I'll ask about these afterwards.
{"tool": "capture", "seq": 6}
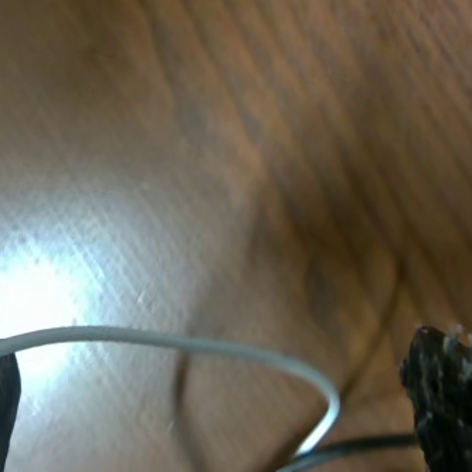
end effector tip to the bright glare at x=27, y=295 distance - 4.8 in
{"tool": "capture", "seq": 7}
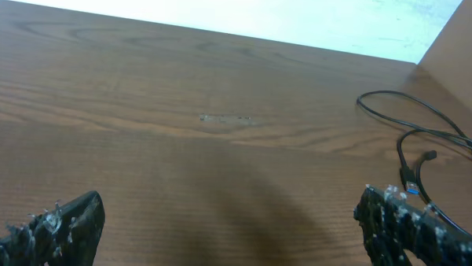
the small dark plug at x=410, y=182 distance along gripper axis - 7.8 in
